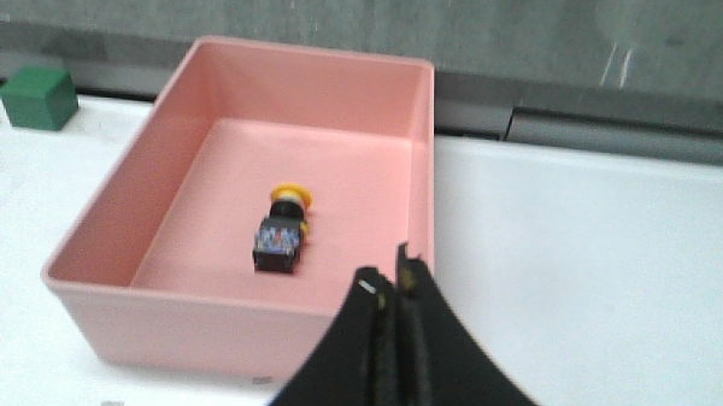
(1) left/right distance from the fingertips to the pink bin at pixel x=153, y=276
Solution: 19.2 centimeters to the left or so.
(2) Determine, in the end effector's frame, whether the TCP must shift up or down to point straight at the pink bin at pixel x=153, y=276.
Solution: It's down.
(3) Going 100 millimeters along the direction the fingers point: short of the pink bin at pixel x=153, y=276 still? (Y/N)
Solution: Y.
